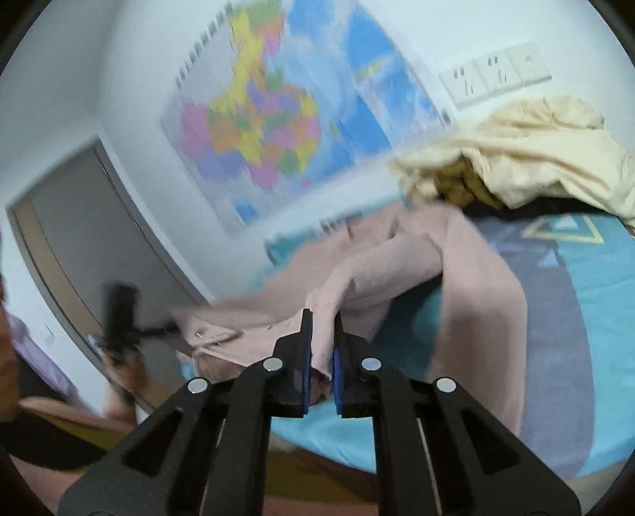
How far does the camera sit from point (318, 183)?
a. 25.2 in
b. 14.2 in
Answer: a. 25.2 in
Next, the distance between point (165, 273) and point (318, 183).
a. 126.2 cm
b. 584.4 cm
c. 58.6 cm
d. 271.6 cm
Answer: a. 126.2 cm
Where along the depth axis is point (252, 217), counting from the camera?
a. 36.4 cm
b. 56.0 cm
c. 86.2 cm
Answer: c. 86.2 cm
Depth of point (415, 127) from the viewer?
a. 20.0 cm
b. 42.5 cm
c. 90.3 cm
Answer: b. 42.5 cm
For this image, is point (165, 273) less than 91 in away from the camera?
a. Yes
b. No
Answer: a. Yes
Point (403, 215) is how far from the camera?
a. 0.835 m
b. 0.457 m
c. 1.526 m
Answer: b. 0.457 m
